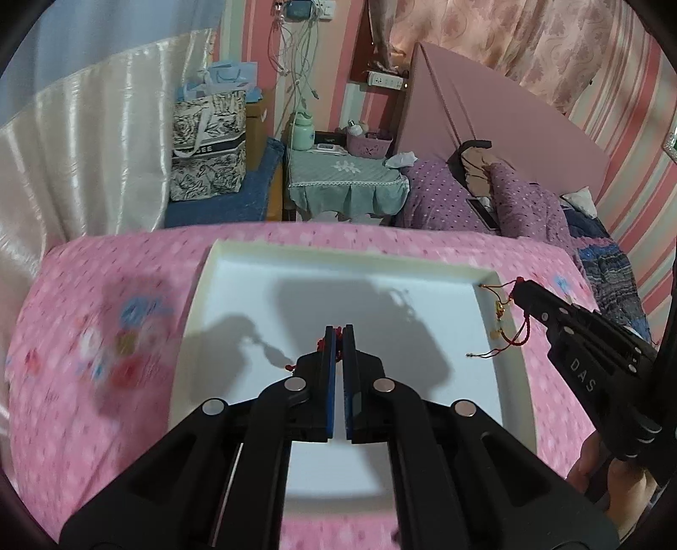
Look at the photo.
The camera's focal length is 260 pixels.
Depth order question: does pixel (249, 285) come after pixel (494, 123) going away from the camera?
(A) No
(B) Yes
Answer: A
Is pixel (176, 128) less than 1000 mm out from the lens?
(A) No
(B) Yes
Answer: B
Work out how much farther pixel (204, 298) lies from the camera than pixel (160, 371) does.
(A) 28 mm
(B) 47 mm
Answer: B
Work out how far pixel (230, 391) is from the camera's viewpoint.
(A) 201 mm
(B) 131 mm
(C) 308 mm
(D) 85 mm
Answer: A
